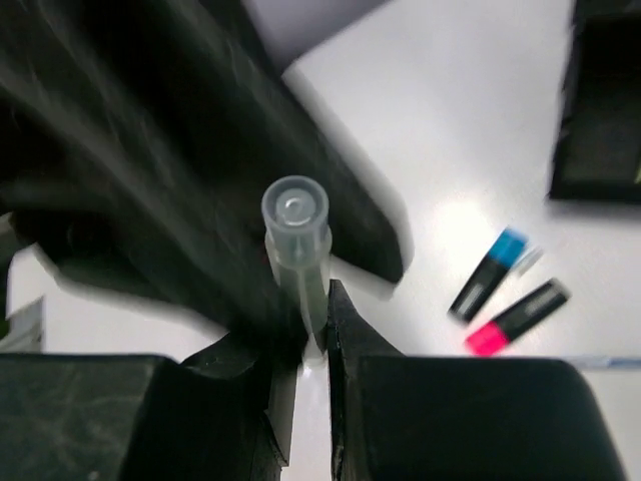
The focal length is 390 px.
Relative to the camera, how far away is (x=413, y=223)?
463mm

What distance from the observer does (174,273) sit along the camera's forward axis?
0.295 ft

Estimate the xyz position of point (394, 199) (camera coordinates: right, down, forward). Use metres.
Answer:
(0.079, -0.046, 0.482)

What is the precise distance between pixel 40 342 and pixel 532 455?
831 mm

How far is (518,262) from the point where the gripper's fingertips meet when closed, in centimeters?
32.5

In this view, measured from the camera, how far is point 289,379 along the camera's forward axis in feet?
0.37

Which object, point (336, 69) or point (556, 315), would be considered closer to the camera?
point (556, 315)

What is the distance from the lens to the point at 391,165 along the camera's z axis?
1.637 ft

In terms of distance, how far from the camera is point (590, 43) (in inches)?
15.51

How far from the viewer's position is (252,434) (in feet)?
0.22

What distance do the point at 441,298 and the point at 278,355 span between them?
14.18 inches

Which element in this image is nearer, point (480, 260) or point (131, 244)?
point (131, 244)

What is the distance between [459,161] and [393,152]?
3.32 inches

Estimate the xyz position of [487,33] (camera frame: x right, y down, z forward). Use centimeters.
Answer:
(20.3, -26.2, 50.0)

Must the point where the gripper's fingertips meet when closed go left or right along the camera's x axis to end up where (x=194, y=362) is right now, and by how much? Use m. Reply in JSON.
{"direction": "left", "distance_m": 0.019}

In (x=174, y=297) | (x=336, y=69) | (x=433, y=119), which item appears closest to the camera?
(x=174, y=297)

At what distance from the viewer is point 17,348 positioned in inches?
26.85

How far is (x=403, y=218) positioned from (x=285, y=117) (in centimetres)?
40.5

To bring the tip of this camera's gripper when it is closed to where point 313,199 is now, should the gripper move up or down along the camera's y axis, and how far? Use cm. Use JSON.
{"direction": "up", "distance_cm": 2.6}

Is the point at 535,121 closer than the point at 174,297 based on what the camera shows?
No

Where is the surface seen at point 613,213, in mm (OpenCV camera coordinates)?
(280, -23, 382)

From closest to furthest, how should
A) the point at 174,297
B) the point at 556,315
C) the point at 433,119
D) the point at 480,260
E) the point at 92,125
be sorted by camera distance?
the point at 92,125
the point at 174,297
the point at 556,315
the point at 480,260
the point at 433,119

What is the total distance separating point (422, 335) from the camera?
1.379 ft

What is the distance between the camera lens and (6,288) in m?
0.76

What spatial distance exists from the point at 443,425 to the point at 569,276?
418mm

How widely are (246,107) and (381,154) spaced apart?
1.459 feet

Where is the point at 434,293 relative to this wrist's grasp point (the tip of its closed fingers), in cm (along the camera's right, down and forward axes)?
(12.0, 4.1, 28.0)
